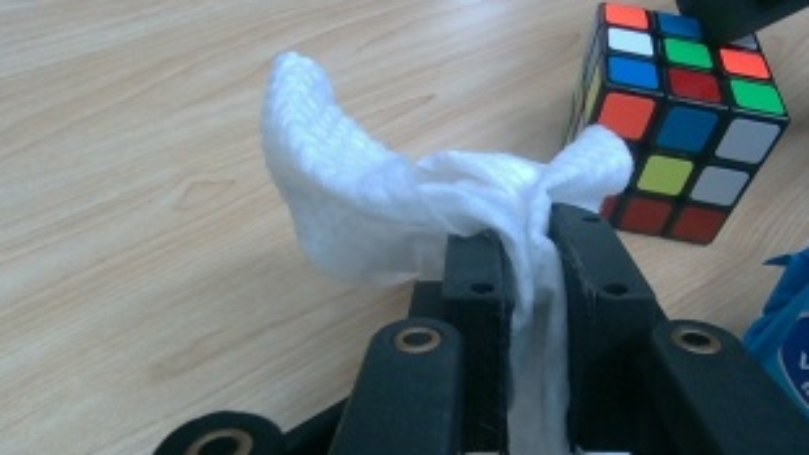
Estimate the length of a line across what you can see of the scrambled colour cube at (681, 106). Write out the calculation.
Real size ≈ 6.8 cm
Endpoints: (648, 231), (701, 33)
Size in pixels = √((701 - 648)² + (231 - 33)²) = 205 px
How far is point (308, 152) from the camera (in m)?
0.113
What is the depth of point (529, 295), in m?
0.094
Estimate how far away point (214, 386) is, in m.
0.150
